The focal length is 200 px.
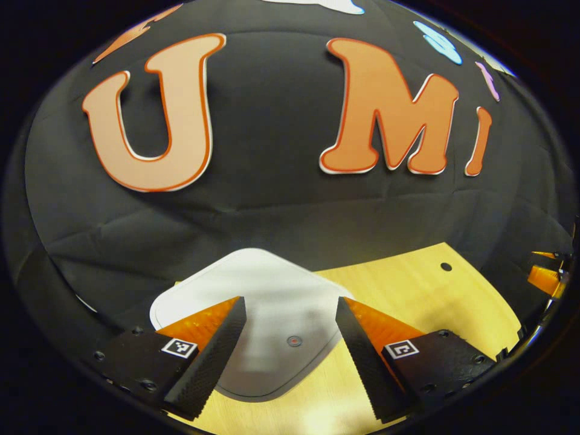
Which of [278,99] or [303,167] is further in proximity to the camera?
[303,167]

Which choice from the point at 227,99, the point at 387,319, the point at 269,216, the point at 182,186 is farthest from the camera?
the point at 269,216

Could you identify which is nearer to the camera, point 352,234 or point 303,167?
point 303,167

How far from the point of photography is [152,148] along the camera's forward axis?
22.7cm

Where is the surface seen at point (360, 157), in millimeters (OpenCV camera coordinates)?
(124, -120, 307)

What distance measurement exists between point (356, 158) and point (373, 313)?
28.1 centimetres

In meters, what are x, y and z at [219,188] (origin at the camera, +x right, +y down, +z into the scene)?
(-0.117, -0.054, 0.301)

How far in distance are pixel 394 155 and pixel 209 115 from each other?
12.80 inches

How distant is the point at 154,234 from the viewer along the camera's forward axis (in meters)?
0.341

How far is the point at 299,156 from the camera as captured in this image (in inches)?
11.48

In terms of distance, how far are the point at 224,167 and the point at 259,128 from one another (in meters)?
0.085

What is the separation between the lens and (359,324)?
0.100m

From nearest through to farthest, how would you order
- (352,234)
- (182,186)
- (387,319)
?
(387,319) → (182,186) → (352,234)

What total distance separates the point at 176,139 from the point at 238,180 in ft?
0.413

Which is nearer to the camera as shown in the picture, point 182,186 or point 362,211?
point 182,186

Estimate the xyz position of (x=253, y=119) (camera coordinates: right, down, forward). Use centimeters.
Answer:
(-5.2, -15.7, 23.9)

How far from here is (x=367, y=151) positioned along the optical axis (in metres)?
0.300

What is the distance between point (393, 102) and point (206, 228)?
438 millimetres

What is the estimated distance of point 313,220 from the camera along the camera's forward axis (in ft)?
1.301

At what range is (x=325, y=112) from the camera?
0.808ft

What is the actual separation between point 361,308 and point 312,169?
0.832 ft

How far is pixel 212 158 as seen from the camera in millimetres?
264

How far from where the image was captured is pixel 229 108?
221mm
